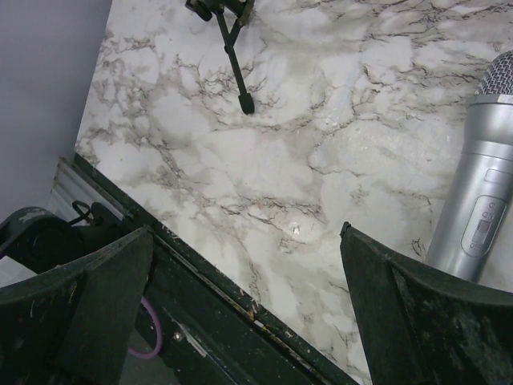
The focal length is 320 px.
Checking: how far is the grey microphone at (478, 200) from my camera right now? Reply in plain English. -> By my estimate, the grey microphone at (478, 200) is 0.187m from the camera.
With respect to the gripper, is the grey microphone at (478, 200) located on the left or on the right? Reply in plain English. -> Horizontally, the grey microphone at (478, 200) is offset from the gripper to the right.
